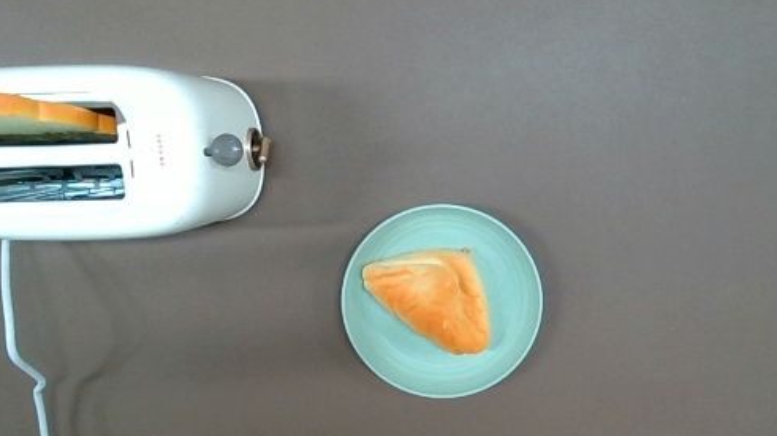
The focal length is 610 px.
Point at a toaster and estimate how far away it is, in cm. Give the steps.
Location: (181, 166)
Edges: (94, 65), (94, 239)
Apparent size = 239 − 65 = 174 px
Actual size ≈ 12.8 cm
Distance = focal length × actual size / apparent size = 610 × 12.8 / 174 = 44.9 cm
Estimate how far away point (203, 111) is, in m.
0.461
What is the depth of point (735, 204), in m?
0.596
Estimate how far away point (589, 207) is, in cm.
60.1
